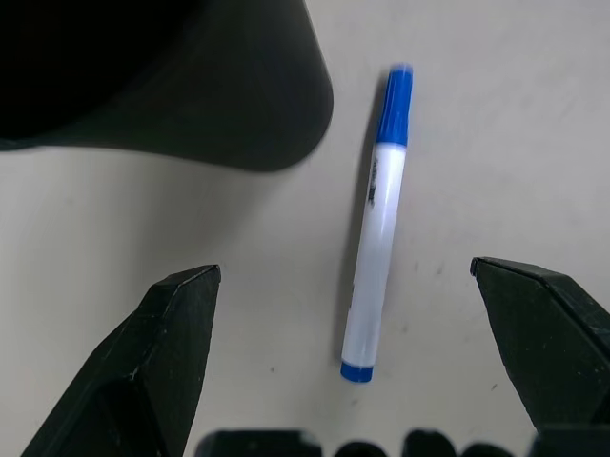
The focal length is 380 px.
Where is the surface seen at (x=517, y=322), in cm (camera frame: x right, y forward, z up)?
(4.8, 8.5, -2.1)

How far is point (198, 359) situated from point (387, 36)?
0.146m

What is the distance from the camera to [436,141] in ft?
0.516

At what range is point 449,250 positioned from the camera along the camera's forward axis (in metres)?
0.158

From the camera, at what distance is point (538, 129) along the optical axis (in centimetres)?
14.7

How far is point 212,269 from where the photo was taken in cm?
10.1

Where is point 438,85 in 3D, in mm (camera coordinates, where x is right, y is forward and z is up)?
(56, 156, 61)

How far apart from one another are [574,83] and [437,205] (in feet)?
0.225

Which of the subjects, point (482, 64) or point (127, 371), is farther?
point (482, 64)

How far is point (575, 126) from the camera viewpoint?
14.3 cm

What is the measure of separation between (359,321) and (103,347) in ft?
0.357

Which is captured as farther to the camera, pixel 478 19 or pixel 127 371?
pixel 478 19

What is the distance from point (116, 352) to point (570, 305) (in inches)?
3.20

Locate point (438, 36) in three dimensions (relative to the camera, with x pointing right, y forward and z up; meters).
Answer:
(0.055, 0.153, 0.080)

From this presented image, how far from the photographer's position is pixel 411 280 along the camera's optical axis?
0.532 feet

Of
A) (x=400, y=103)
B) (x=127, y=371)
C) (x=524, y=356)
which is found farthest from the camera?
(x=400, y=103)

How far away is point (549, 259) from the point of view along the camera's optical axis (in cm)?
14.7

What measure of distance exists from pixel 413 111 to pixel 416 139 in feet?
0.039

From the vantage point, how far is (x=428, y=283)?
161 mm

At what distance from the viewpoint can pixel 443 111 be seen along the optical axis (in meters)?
0.156

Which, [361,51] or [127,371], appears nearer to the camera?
[127,371]

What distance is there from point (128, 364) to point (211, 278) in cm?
4.0

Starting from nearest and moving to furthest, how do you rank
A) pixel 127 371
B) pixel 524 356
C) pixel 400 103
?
pixel 127 371 → pixel 524 356 → pixel 400 103
